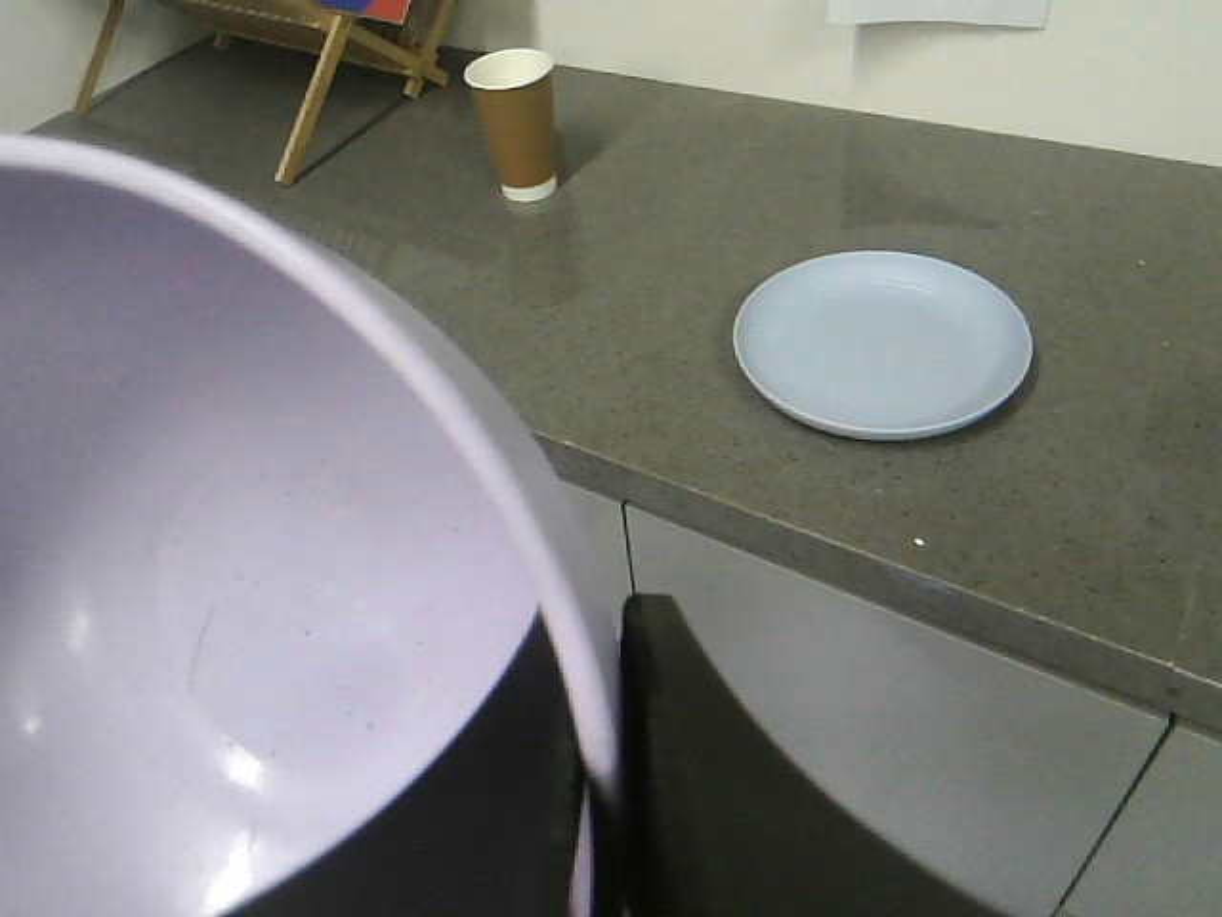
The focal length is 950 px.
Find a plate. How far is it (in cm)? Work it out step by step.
Location: (883, 344)
Edges: (736, 346), (1032, 346)
Apparent size = 1032 - 736 = 296 px
Actual size ≈ 21.8 cm
Depth = focal length × actual size / apparent size = 950 × 21.8 / 296 = 70.0 cm
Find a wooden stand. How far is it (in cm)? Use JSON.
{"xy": [317, 96], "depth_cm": 107.6}
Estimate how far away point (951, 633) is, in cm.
63.8
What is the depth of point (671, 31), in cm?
114.1
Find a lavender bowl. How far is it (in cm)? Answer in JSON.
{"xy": [228, 574], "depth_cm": 16.1}
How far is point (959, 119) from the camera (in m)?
1.018
